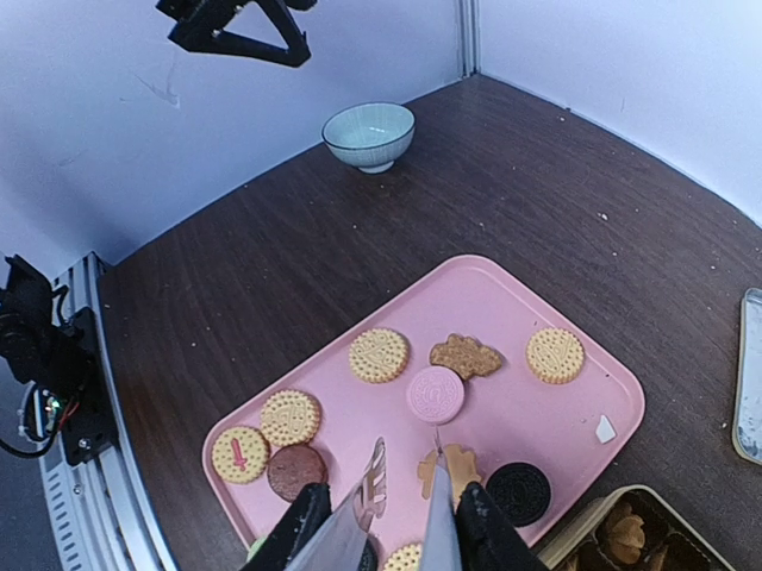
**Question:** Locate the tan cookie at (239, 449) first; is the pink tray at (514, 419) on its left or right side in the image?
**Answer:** right

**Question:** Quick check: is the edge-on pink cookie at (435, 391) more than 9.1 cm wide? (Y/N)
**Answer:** N

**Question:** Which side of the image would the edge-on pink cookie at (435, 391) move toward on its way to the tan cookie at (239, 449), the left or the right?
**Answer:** left

